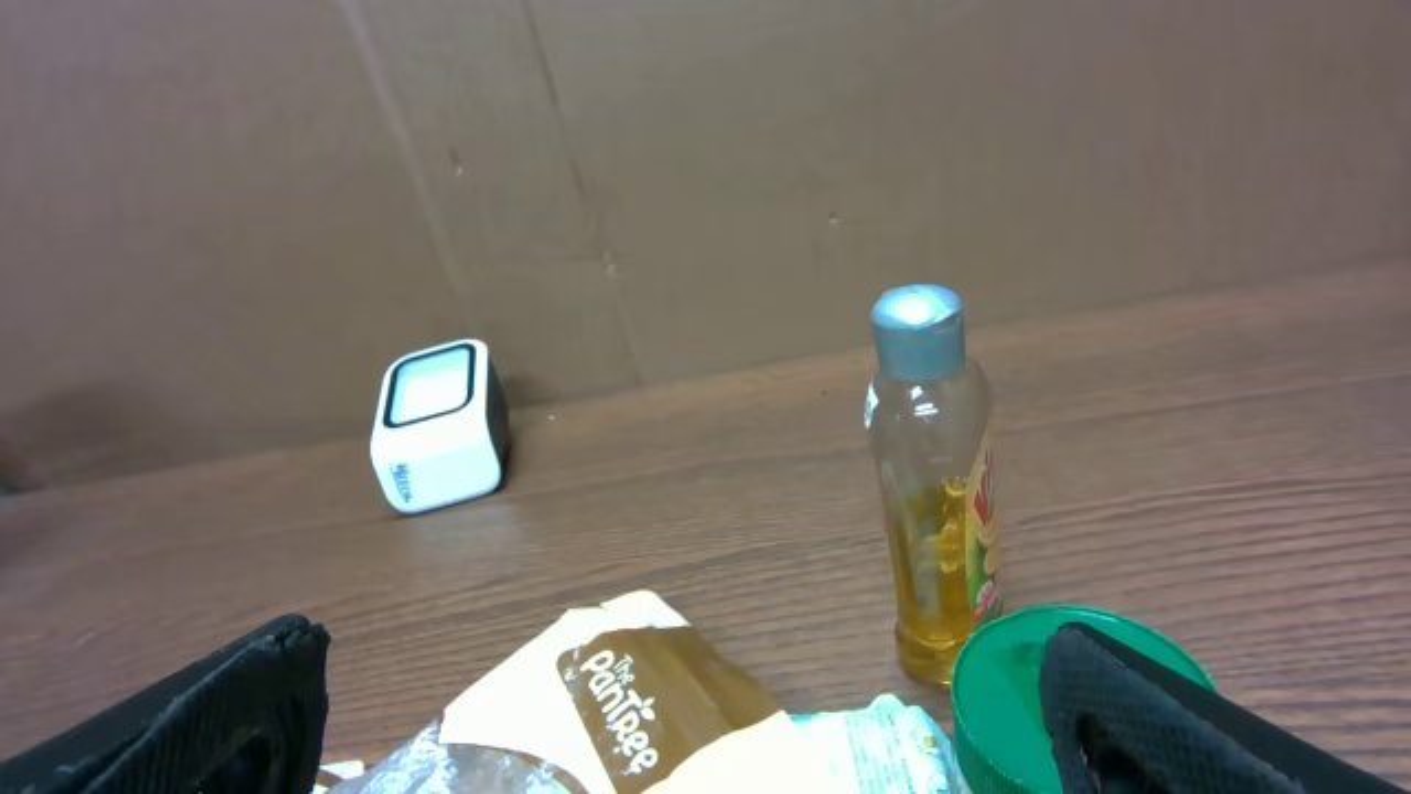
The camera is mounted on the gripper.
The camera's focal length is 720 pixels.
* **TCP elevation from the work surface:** 18.4 cm.
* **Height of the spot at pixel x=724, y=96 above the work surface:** 22.2 cm.
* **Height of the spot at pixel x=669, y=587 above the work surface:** 0.0 cm.
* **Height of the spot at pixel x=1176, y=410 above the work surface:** 0.0 cm.
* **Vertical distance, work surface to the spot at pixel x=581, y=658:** 5.1 cm.
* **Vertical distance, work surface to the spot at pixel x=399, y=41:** 32.0 cm.
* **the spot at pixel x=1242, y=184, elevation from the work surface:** 7.7 cm.
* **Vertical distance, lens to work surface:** 25.5 cm.
